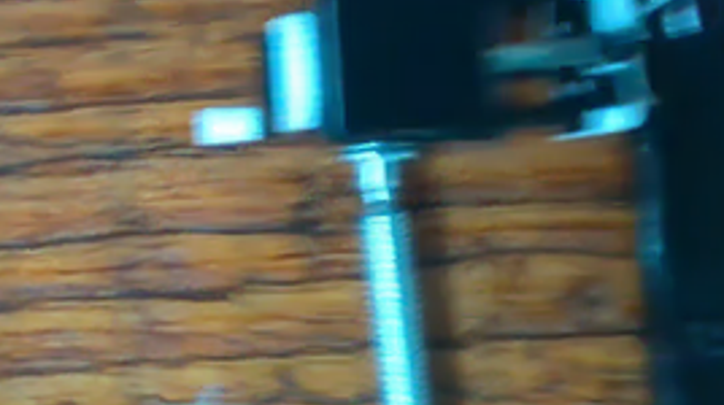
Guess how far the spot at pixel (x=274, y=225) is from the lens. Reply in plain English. About 40.2 cm from the camera.
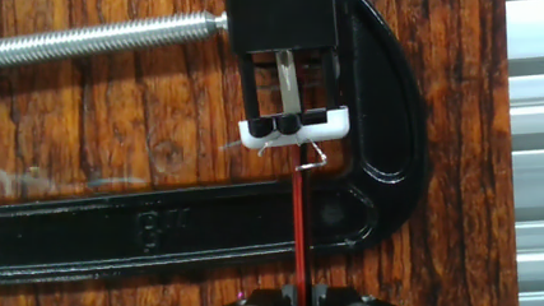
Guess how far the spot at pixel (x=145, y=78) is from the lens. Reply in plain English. About 32.1 cm from the camera.
